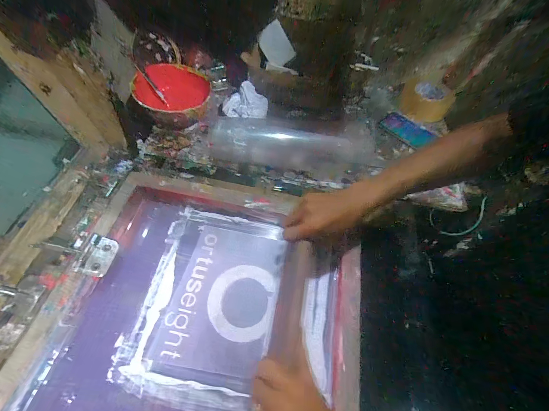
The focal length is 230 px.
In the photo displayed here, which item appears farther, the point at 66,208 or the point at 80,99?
the point at 80,99

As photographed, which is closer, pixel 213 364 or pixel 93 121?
pixel 213 364

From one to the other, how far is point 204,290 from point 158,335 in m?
0.088

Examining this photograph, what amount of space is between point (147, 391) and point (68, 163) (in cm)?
58.1

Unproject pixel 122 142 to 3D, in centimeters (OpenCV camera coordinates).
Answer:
(-44.3, -18.4, 68.1)

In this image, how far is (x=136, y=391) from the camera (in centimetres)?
32.3

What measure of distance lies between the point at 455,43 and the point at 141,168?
0.812 meters

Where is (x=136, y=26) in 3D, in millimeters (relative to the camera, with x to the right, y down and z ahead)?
(-333, -431, 563)

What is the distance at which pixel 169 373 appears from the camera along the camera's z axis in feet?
1.097

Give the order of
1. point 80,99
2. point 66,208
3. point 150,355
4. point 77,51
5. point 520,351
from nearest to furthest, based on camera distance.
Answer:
point 520,351, point 150,355, point 66,208, point 77,51, point 80,99

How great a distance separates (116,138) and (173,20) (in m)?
0.348

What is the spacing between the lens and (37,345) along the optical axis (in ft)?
1.045

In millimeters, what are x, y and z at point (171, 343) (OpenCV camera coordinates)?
(-156, 209, 354)

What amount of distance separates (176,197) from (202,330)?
0.240 m

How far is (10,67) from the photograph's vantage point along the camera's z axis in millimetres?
479

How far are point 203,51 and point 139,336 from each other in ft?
2.119

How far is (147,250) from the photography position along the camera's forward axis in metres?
0.419

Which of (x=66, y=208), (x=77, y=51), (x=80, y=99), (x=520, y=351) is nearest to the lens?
(x=520, y=351)

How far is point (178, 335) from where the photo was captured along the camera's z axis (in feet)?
1.182

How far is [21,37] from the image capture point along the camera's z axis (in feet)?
1.493

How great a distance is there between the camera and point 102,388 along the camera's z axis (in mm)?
322

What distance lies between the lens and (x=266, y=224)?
18.05 inches
